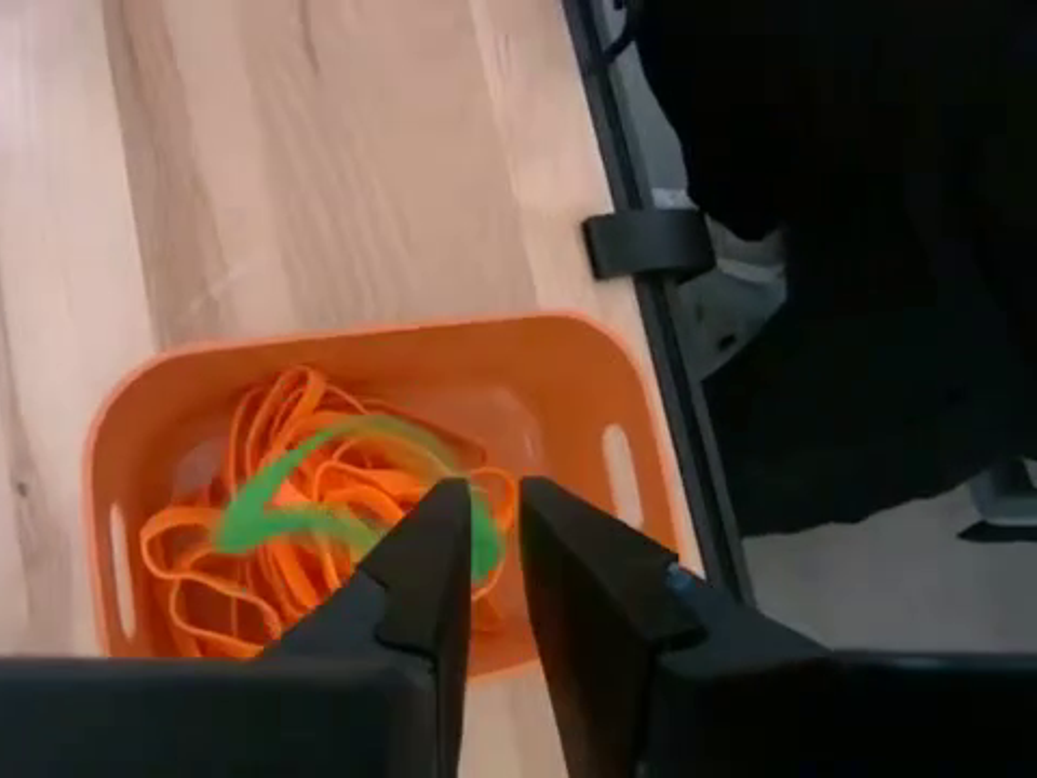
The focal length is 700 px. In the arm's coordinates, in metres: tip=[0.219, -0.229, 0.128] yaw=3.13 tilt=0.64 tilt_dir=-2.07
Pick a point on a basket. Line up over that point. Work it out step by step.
Basket: pixel (379, 357)
Going straight down, the gripper lands at: (353, 531)
Error right in the picture: about 0.005 m
Error up in the picture: about 0.049 m
Picture right, in the arm's axes = (cos(yaw), sin(yaw)) = (cos(3.13), sin(3.13)) = (-1.000, 0.012)
Picture up, in the arm's axes = (-sin(yaw), cos(yaw)) = (-0.012, -1.000)
Move = error right * picture right + error up * picture up = 0.005 * (-1.000, 0.012) + 0.049 * (-0.012, -1.000) = (-0.006, -0.049) m
New position = tip + move = (0.219, -0.229) + (-0.006, -0.049) = (0.213, -0.278) m
Length of the move = sqrt((-0.006)^2 + (-0.049)^2) = 0.049 m
Lined up before the move (within 0.02 m)? 0.049 >= 0.02, so no
